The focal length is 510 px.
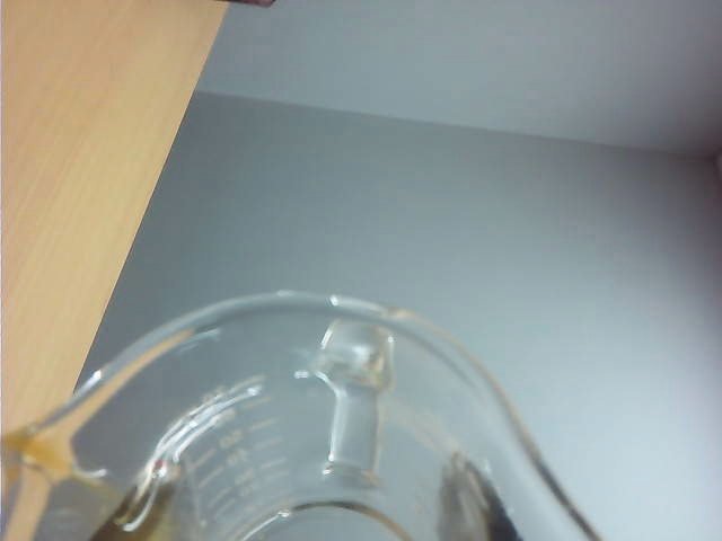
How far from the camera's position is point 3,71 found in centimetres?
42.0

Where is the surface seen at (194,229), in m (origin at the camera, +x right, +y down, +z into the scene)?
(-0.705, -0.162, 2.097)

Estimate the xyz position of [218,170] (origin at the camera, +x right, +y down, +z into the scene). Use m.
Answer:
(-0.662, -0.436, 2.281)

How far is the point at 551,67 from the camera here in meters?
2.127

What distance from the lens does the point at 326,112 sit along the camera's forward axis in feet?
8.214

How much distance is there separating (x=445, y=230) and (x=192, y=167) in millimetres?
1148

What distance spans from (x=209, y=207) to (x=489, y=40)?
1.330 metres

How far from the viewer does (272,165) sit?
2.310 m

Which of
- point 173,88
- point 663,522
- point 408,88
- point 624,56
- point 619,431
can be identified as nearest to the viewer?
point 173,88

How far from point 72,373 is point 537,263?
1.795 metres

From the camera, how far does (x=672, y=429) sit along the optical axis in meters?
1.722

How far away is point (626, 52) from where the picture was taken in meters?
2.008

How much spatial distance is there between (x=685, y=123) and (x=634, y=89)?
0.311 metres

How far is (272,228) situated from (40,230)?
162.5 cm

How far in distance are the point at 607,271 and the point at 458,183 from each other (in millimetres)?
712

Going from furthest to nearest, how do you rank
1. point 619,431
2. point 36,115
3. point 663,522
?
point 619,431 → point 663,522 → point 36,115

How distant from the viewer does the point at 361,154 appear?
2360mm

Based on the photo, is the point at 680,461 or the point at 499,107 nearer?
the point at 680,461

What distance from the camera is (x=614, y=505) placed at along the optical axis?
62.35 inches

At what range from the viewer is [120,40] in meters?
0.598

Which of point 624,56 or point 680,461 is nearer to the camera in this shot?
point 680,461

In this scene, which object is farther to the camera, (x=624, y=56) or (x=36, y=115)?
(x=624, y=56)

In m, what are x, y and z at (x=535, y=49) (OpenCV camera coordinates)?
(0.672, -0.881, 2.065)
